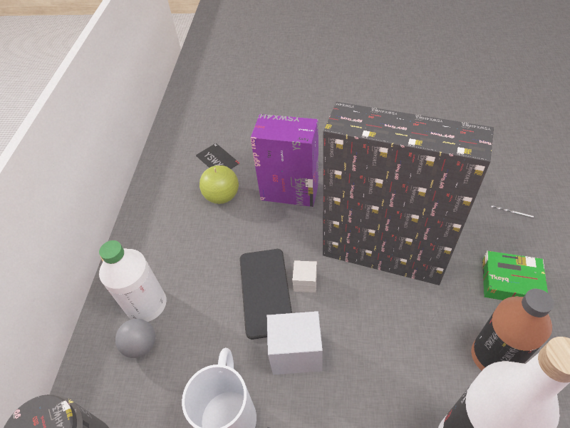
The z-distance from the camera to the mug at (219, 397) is 0.626 metres.
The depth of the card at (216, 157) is 0.936 metres.
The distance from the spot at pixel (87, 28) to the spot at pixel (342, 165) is 0.775 metres.
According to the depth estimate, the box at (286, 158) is 0.750 metres from the camera.
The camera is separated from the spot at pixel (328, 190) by 0.631 metres.
